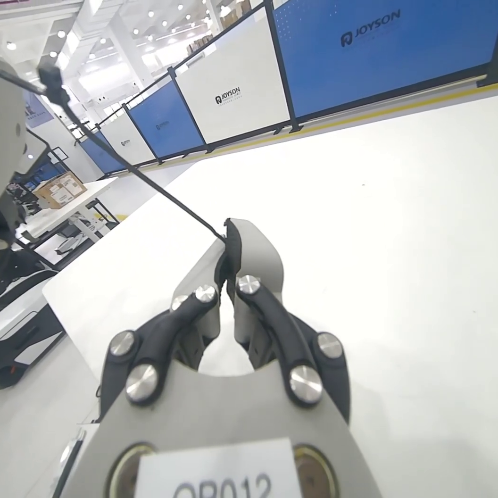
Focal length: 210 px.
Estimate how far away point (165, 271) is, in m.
0.324
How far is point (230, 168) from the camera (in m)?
0.510
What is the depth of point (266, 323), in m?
0.074
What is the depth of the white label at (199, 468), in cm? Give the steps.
Real size: about 3.3 cm
Endpoints: (138, 468), (295, 468)
Size in pixels = 295 - 138 = 157 px
Depth = focal length * real size / size in pixels = 210 * 3.3 / 157 = 4.4 cm
